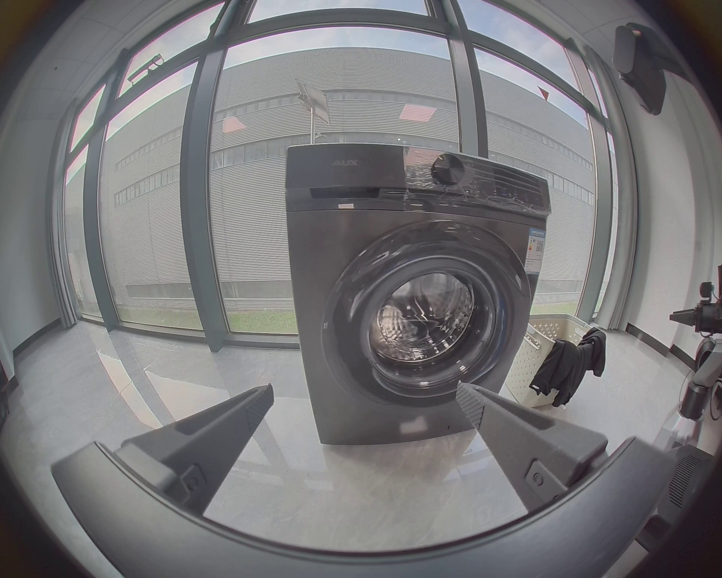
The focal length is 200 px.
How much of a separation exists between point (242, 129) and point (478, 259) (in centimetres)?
125.2

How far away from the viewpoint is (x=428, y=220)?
0.33m

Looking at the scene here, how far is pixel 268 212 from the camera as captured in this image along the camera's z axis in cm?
92.3

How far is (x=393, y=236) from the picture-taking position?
334mm

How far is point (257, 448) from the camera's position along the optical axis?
0.50 metres

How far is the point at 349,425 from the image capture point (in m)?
0.50

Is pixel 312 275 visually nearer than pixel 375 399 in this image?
Yes

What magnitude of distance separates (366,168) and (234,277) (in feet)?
3.44

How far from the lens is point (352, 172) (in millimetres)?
298

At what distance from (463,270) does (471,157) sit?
0.23 m

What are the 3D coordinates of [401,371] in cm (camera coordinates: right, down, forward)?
(10.5, 21.1, 47.3)

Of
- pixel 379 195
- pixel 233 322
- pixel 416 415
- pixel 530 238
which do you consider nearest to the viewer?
pixel 379 195

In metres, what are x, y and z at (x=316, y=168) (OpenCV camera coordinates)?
(-0.075, -0.206, 0.295)

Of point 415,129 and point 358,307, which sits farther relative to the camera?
point 415,129

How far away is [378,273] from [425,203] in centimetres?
15.1

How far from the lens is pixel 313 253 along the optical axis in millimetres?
347

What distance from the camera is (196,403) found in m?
0.62
